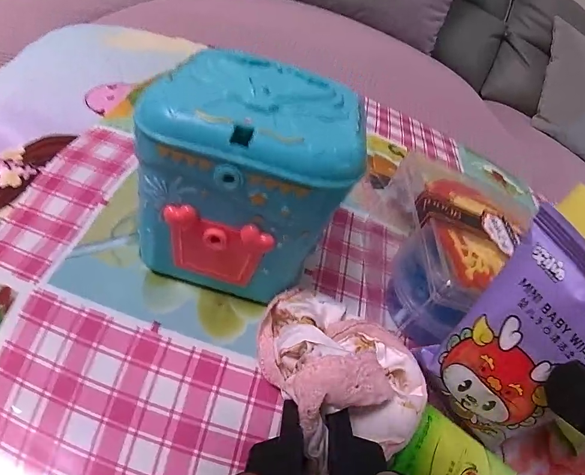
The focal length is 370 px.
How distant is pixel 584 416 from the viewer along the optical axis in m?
0.074

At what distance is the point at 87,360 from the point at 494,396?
156mm

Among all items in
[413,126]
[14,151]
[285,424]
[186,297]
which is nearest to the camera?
[285,424]

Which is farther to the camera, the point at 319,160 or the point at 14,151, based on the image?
the point at 14,151

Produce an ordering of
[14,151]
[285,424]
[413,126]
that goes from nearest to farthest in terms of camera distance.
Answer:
[285,424] → [14,151] → [413,126]

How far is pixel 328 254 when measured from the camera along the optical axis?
0.203 meters

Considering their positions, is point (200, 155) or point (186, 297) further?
point (186, 297)

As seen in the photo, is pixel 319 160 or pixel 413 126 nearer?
pixel 319 160

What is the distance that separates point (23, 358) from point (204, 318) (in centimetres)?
8.1

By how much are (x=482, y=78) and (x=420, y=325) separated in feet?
3.202

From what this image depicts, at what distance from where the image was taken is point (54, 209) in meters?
0.166

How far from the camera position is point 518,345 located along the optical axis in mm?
100

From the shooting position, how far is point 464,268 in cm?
13.6

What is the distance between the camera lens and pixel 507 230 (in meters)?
0.164

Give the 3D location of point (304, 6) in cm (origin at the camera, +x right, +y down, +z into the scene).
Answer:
(1.9, -51.4, 69.2)

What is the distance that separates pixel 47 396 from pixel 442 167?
8.42 inches

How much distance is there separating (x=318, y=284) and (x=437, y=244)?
68mm

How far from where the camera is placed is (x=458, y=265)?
0.135m

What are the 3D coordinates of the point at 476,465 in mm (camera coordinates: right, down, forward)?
(73, 85, 110)

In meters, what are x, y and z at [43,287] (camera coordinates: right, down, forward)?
(-0.111, 0.016, 0.136)

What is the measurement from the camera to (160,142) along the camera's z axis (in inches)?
4.15

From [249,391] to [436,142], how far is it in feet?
1.073

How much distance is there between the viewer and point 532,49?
78.6 centimetres
